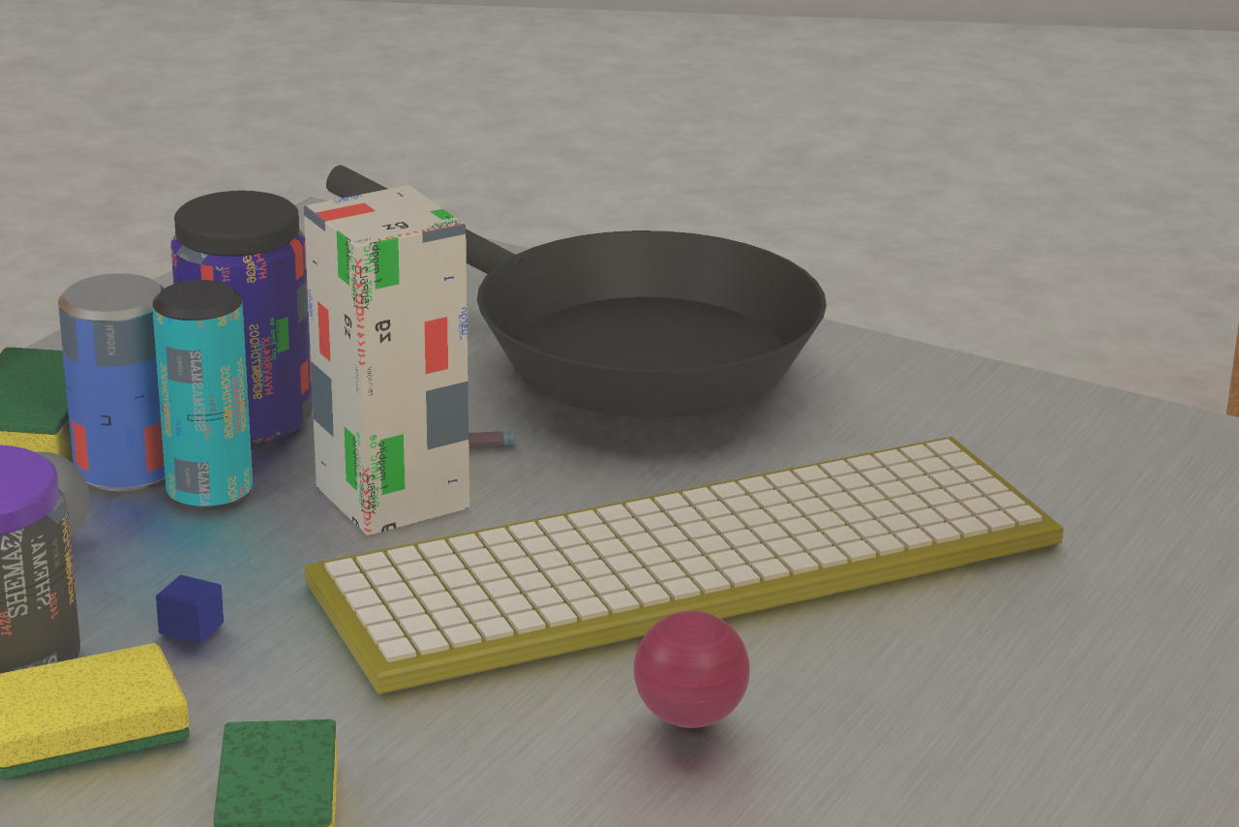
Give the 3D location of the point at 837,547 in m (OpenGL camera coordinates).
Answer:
(0.129, -0.079, -1.480)

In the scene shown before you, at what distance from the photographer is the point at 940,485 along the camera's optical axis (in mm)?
1548

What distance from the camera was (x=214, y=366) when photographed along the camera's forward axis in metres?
1.494

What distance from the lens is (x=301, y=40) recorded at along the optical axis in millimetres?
4379

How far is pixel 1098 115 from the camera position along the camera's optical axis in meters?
4.087

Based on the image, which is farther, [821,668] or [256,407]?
[256,407]

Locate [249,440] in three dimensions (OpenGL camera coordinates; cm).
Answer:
(-22.7, -1.6, -154.1)

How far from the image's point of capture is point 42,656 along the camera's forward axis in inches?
52.85

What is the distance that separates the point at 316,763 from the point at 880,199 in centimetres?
259.5

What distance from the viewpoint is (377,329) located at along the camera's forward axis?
1457 millimetres

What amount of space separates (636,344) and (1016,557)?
36.5 cm

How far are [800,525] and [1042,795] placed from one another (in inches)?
10.76

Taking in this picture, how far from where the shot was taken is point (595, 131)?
13.085ft

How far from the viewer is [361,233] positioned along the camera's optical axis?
56.87 inches

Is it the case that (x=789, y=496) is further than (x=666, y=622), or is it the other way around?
(x=789, y=496)

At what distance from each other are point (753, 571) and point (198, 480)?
13.60 inches

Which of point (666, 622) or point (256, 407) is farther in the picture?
point (256, 407)
